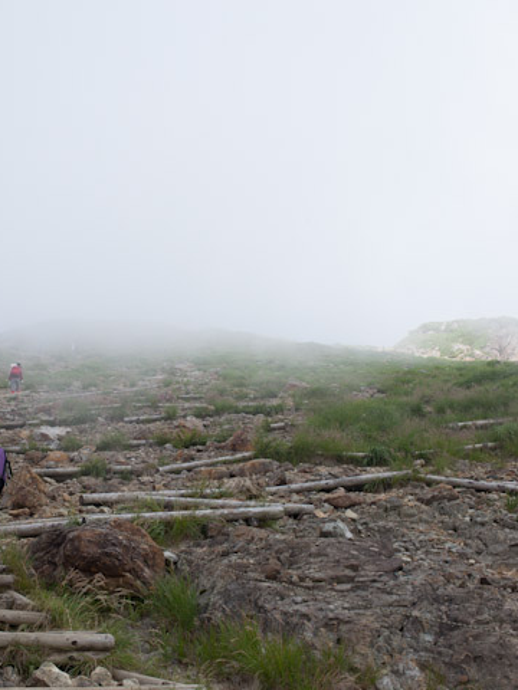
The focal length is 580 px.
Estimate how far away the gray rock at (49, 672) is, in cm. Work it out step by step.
Opposite edges: (30, 680), (72, 680)
Physical size ≈ 34.0 cm
Size in the image = 72 − 30 = 42 px
Distance from the camera = focal length × physical size ÷ size in the image = 580 × 34.0 ÷ 42 = 469.5 cm
